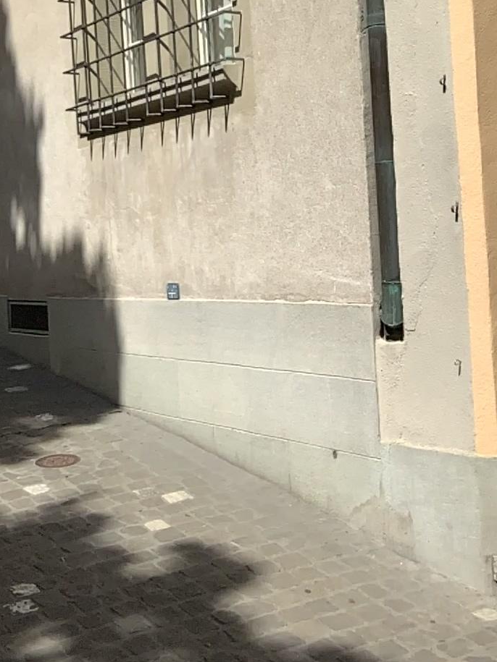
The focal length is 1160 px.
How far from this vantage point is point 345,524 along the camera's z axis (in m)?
4.25

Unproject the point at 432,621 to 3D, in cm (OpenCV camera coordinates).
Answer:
(54, 85, 346)

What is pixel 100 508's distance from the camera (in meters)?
4.46

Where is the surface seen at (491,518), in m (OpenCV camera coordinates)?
(0.78, 0.60, 3.73)

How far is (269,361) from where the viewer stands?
4.63m

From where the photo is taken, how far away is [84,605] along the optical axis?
3.65 m

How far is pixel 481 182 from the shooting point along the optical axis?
11.9ft

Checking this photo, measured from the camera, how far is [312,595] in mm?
3654

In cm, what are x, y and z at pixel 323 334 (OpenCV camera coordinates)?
(28, 1, 430)

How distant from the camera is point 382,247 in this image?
155 inches

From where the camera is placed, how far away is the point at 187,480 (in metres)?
4.79

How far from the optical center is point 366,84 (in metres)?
3.95
